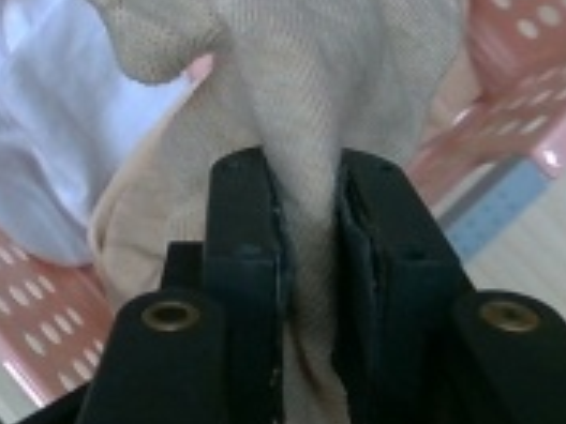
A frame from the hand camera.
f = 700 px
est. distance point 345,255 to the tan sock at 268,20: 0.03m.
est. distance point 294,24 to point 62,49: 0.16m.
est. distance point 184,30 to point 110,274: 0.15m.
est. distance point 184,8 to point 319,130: 0.03m.
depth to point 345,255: 0.09m.
